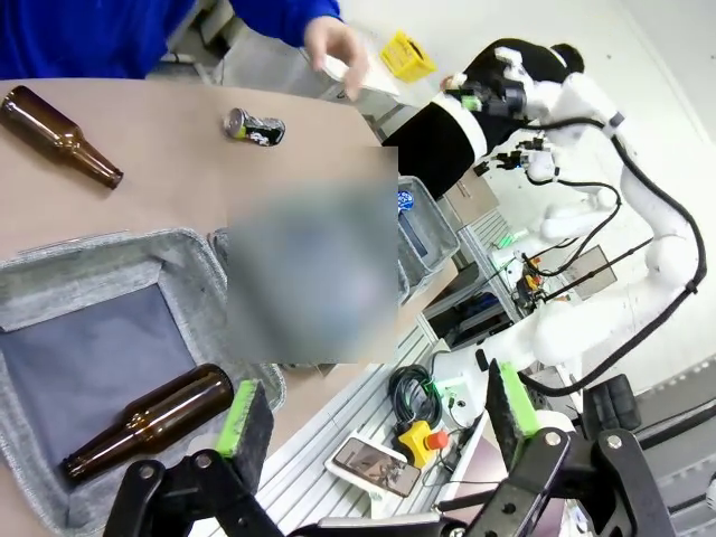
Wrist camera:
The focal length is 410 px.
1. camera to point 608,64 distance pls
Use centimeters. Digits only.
239.8
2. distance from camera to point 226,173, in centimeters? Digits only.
61.7
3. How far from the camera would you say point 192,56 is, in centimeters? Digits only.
212.6
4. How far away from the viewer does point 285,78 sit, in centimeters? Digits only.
206.8
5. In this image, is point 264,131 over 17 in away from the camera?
Yep
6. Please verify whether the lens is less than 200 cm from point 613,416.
Nope
